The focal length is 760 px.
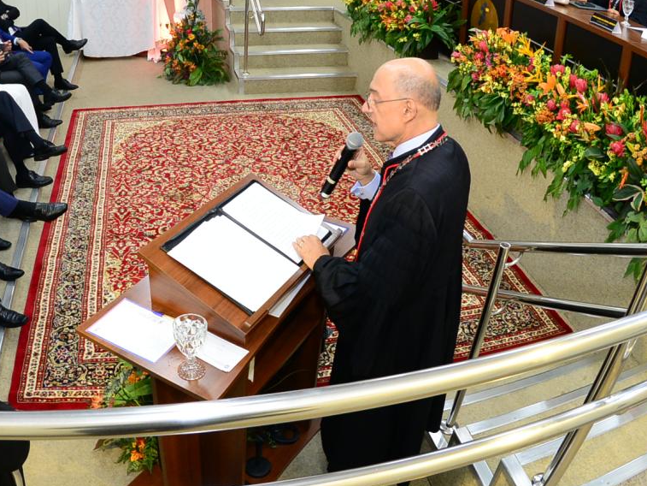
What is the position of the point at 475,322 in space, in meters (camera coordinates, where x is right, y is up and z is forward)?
(0.81, -0.42, 4.43)

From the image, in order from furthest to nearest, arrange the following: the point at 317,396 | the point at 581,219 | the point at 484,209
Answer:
the point at 484,209
the point at 581,219
the point at 317,396

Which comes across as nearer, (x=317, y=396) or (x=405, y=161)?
(x=317, y=396)

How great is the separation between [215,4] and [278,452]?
7.48 metres

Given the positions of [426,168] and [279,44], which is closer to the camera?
[426,168]

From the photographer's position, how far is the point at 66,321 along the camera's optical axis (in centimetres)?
418

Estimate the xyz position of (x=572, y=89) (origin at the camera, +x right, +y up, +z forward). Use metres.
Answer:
(1.43, 0.91, 4.63)

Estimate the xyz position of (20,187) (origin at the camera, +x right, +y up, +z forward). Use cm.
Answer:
(-236, 42, 572)

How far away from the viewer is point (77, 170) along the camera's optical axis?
6061 mm

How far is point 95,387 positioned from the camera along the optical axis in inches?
146

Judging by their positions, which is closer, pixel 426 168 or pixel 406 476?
pixel 406 476

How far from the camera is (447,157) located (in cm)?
232

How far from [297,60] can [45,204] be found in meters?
3.95

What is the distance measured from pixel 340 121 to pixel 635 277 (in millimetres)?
3857

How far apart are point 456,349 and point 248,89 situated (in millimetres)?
4699

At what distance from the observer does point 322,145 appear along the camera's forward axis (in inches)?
265

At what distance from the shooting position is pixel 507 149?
522 cm

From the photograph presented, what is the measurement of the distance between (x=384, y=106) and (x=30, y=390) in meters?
2.34

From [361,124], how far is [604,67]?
8.39 ft

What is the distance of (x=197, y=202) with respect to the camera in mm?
5559

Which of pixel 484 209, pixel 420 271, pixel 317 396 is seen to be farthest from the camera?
pixel 484 209

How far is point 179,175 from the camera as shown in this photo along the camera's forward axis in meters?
5.98

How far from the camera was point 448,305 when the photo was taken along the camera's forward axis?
2.46 meters
